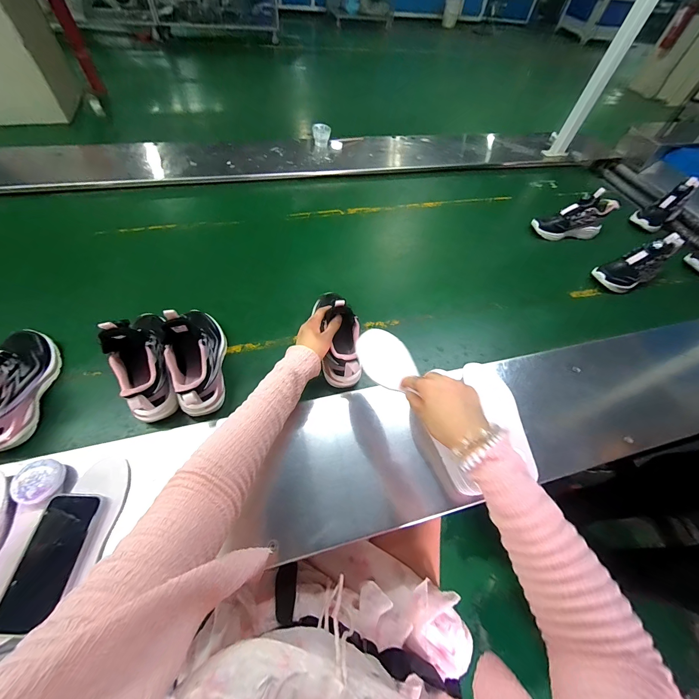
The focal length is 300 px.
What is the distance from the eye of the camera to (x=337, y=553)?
541 mm

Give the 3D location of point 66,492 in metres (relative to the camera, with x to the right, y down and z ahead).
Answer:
(-0.414, 0.209, 0.441)

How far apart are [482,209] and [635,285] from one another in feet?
1.570

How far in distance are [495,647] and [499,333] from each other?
0.960m

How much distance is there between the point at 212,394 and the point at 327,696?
0.429 m

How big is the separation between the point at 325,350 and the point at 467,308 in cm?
41.7

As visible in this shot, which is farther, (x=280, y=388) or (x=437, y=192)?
(x=437, y=192)

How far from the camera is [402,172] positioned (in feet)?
3.628

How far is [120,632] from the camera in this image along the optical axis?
201 millimetres

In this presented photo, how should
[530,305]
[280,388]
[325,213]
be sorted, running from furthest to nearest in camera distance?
[325,213]
[530,305]
[280,388]

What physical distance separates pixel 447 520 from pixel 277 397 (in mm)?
953

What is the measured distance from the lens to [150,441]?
0.492m

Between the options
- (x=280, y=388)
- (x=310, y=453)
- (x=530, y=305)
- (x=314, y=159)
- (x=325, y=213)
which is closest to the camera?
(x=280, y=388)

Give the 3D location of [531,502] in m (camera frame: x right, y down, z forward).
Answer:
(0.184, 0.154, 0.304)

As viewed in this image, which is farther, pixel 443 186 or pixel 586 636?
pixel 443 186

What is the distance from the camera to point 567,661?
26.6 cm

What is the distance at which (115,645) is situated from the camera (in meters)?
0.195

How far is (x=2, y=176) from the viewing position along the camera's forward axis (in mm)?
851

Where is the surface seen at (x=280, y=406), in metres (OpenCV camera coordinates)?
(-0.105, 0.087, 0.456)

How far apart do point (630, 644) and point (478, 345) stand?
20.12 inches

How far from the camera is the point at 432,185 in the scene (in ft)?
3.613

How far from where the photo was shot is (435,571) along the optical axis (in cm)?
58.1

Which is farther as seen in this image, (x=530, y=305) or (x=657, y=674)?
(x=530, y=305)
